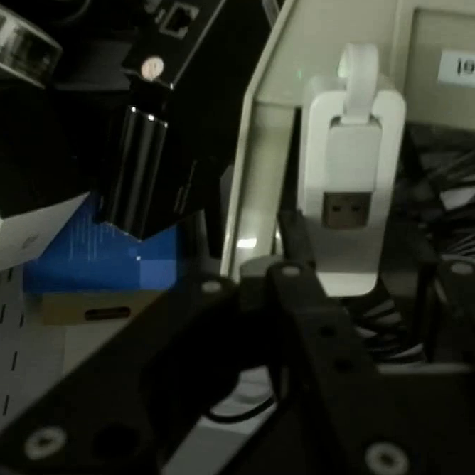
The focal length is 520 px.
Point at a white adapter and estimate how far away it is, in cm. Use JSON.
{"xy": [352, 131], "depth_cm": 14.5}
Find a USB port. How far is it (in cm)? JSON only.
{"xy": [345, 205], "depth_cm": 15.6}
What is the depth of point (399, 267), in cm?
15.0
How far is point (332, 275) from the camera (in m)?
0.169
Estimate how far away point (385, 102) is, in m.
0.142
